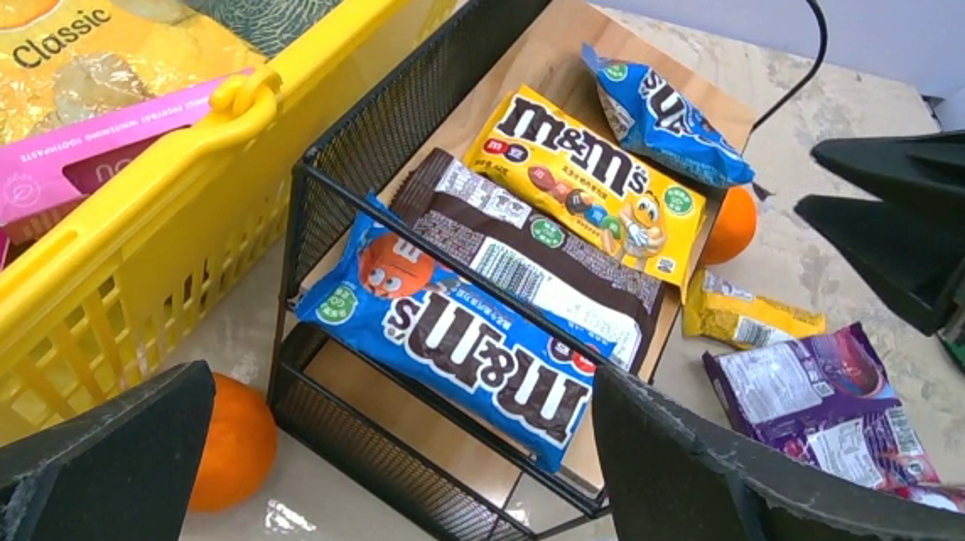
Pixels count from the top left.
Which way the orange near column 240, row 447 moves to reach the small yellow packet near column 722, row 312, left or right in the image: right.
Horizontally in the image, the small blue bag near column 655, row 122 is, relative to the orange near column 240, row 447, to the right.
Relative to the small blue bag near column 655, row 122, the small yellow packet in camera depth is farther.
